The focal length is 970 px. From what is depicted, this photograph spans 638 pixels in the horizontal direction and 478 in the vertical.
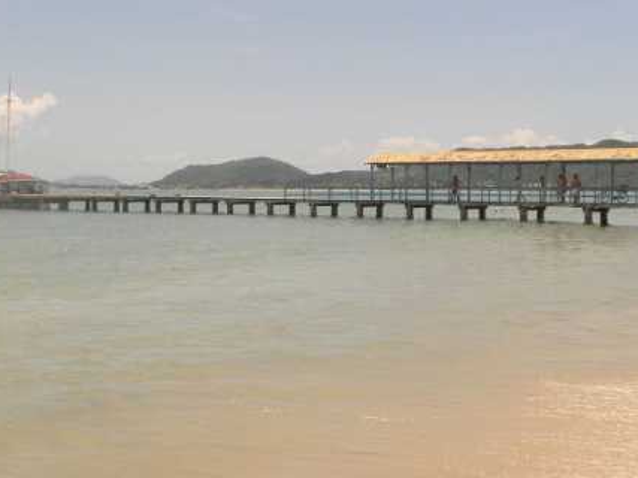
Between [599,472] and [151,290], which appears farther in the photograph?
[151,290]

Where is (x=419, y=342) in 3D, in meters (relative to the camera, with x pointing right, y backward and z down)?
(1.35, -13.24, 1.41)

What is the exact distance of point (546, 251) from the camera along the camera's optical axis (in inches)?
1290

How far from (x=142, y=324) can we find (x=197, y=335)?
162 cm

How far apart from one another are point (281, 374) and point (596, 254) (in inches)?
887

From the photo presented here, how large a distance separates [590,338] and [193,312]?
6848mm

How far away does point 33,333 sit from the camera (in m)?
14.3

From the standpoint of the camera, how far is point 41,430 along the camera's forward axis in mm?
8211

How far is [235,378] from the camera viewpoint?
10.6m

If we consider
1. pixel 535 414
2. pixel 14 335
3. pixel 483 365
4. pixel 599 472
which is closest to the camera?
pixel 599 472

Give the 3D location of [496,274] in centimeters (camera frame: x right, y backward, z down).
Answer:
(438, -2434, 87)

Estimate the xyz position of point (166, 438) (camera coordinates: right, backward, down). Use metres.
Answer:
(-1.26, -7.91, 1.65)

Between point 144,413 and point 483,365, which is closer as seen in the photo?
point 144,413

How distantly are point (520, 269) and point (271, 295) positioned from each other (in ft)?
27.2

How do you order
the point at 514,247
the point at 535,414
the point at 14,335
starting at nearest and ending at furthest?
the point at 535,414 < the point at 14,335 < the point at 514,247

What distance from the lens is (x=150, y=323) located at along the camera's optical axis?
51.0ft

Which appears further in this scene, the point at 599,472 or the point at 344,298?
the point at 344,298

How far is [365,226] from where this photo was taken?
5384cm

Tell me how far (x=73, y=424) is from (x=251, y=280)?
15.3 metres

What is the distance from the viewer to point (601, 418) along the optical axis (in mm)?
8464

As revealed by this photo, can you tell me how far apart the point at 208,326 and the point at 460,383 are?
5.76m

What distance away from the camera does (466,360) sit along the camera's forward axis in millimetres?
11779

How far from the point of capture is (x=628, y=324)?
14878mm
